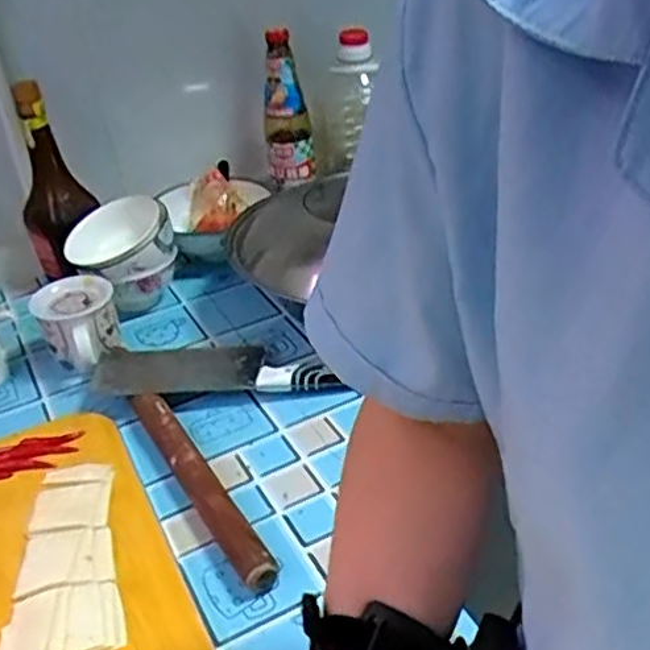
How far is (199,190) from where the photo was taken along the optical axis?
1103 mm

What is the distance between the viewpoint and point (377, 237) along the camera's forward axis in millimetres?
326

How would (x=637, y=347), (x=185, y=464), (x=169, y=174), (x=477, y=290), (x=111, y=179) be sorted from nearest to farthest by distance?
(x=637, y=347)
(x=477, y=290)
(x=185, y=464)
(x=111, y=179)
(x=169, y=174)

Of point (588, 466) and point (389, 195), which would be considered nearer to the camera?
point (588, 466)

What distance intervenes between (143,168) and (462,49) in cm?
110.1

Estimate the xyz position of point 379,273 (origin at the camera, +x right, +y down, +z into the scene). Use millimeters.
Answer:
(23, -22, 334)

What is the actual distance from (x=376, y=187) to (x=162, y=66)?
1.15 meters

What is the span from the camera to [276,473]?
2.394 ft

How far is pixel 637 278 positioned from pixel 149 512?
581mm

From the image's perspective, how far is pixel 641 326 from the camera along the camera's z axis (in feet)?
0.66

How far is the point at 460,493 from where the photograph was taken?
40.7 cm

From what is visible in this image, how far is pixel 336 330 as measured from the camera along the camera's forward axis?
0.36 metres

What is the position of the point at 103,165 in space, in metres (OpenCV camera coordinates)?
(-0.326, -0.235, 1.153)

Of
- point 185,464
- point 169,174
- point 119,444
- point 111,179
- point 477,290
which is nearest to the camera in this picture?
point 477,290

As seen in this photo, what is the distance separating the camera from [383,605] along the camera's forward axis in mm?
378

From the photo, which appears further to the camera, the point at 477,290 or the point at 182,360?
the point at 182,360

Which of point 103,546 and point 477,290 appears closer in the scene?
point 477,290

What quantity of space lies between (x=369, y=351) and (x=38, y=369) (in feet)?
2.17

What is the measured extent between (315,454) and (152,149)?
0.76m

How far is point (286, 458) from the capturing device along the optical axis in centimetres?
74.8

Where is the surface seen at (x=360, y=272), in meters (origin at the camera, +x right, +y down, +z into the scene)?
(0.016, -0.023, 0.342)

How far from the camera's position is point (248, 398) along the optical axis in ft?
2.67

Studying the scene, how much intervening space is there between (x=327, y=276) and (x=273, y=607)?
352 millimetres
